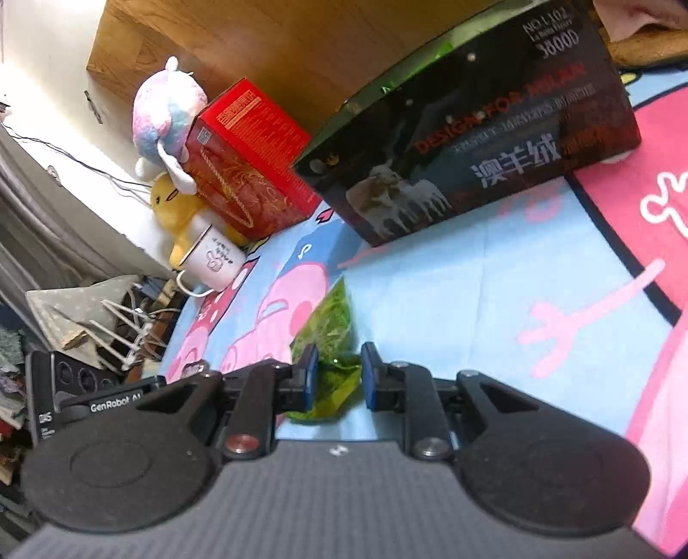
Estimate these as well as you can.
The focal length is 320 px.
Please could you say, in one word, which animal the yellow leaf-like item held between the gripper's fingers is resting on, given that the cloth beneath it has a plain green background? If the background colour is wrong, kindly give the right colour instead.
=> Blue
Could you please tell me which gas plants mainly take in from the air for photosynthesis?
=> Carbon dioxide
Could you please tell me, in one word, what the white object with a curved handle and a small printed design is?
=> Mug
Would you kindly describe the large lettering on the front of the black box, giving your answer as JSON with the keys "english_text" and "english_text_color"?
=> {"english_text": "DESIGN FOR HUMAN", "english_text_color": "red"}
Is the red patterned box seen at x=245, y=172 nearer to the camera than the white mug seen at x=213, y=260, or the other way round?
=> red patterned box
